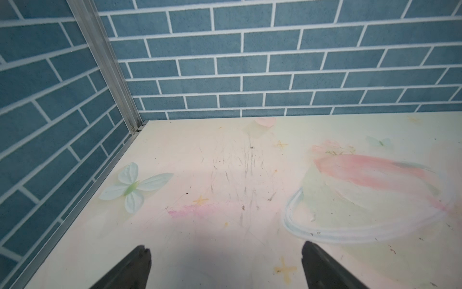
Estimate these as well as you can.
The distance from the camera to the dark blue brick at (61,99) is 28.3cm.
